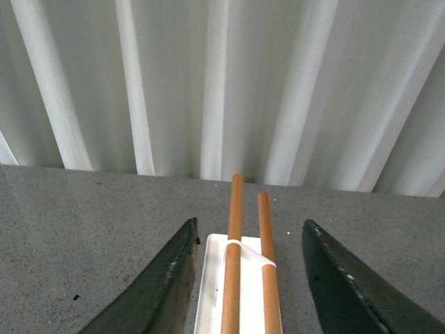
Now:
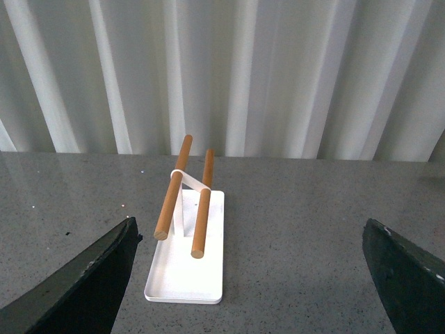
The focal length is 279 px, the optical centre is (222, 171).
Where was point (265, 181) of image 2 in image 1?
[318, 224]
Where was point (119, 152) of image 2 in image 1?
[140, 173]
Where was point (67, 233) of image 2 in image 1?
[76, 297]
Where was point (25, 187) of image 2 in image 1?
[25, 219]
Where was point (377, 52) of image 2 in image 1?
out of view
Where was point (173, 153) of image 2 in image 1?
[203, 177]
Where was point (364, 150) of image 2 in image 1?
[435, 186]
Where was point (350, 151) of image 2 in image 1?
[415, 186]
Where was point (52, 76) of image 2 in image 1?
[64, 82]
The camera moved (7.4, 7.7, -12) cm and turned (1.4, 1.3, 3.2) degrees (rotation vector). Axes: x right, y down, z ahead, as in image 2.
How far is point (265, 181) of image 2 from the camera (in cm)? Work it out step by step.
Match in image 1: (318, 224)
Lens distortion: small
With the camera's turn undone = (318, 224) rotated by (-1.4, -1.3, -3.2) degrees = (314, 225)
Parallax in x = 314 - 265 = 49 px
Pixels from centre = 314 - 222 = 92 px
Depth = (focal length * move right - pixels from centre * move ahead) / parallax = (279 * 7.4 - 92 * (-12)) / 49 = (2064.6 - (-1104)) / 49 = 3168.6 / 49 = 64.7 cm
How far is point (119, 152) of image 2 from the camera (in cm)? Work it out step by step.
Match in image 1: (140, 173)
Lens distortion: small
With the camera's turn undone = (140, 173) rotated by (-1.4, -1.3, -3.2) degrees = (133, 185)
Parallax in y = 185 - 152 = 33 px
Pixels from centre = 185 - 171 = 14 px
Depth = (focal length * move down - pixels from centre * move ahead) / parallax = (279 * 7.7 - 14 * (-12)) / 33 = (2148.3 - (-168)) / 33 = 2316.3 / 33 = 70.2 cm
